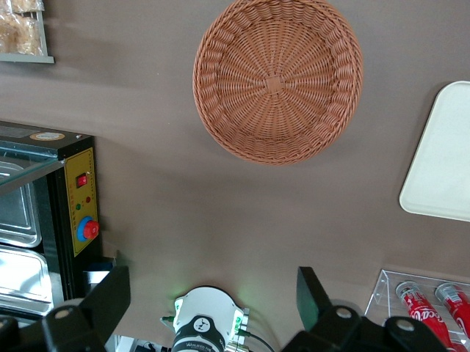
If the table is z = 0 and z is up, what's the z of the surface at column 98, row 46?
0 millimeters
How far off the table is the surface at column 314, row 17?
38 millimeters
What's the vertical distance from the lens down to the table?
578 millimeters
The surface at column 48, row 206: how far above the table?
134 millimeters
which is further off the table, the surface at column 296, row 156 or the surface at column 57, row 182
the surface at column 57, row 182
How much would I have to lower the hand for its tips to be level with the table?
449 millimeters
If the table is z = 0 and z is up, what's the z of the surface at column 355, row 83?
59 millimeters
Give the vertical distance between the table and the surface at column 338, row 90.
25 millimeters
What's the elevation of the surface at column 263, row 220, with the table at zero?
0 millimeters
